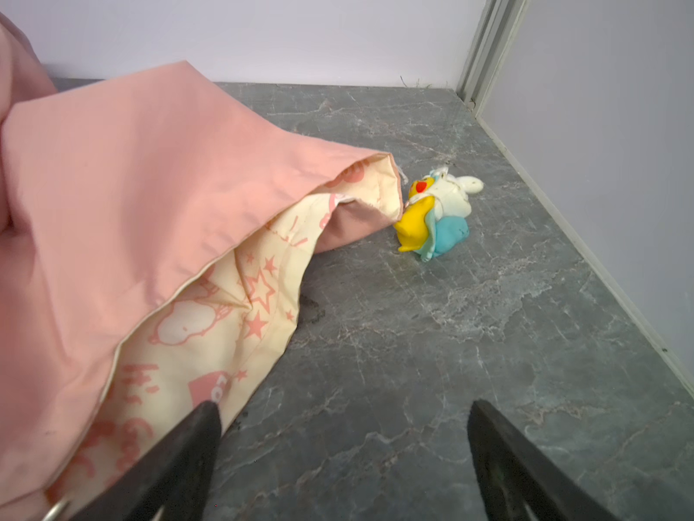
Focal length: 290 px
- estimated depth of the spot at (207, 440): 8.9 centimetres
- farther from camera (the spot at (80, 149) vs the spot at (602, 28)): The spot at (602, 28)
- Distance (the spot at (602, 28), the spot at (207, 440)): 39.4 centimetres
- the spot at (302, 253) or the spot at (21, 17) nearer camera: The spot at (302, 253)
